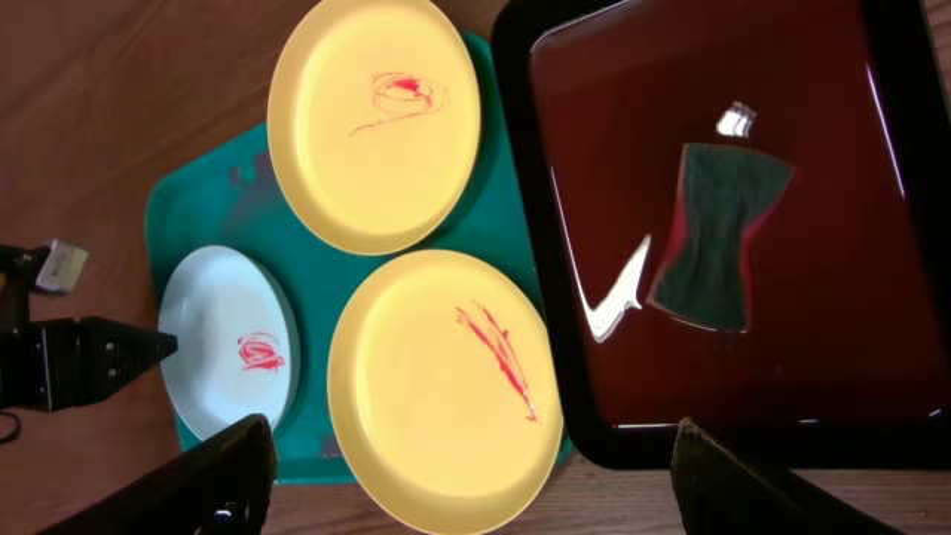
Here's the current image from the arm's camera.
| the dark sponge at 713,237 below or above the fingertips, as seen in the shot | above |
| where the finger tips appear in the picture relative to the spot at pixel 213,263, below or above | below |
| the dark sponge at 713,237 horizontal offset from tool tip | 0.122 meters to the right |
